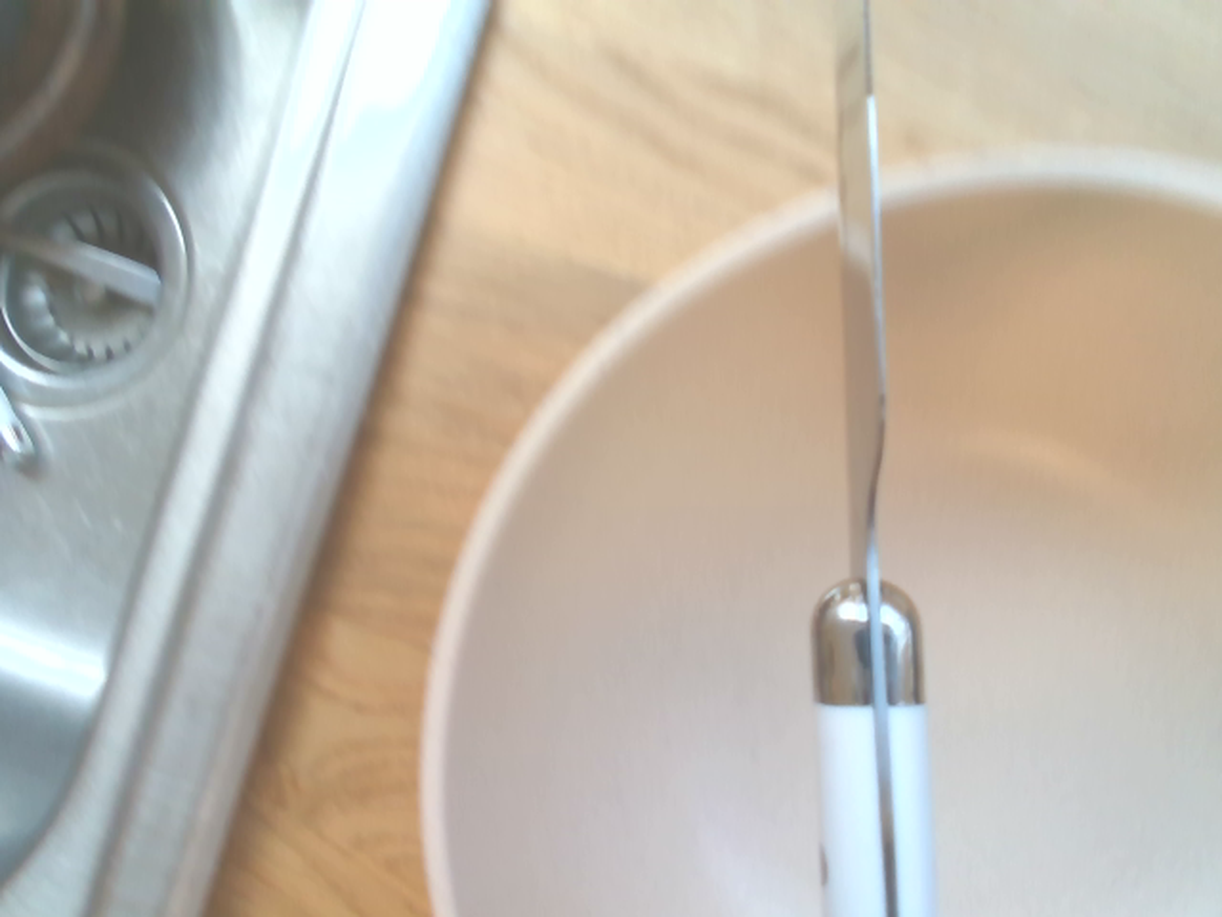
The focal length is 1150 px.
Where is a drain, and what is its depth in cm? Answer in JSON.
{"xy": [90, 239], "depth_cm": 52.2}
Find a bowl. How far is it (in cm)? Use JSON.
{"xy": [621, 763], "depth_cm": 24.1}
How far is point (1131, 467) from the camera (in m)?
0.242
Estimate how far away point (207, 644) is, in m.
0.273
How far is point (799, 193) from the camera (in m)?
0.263
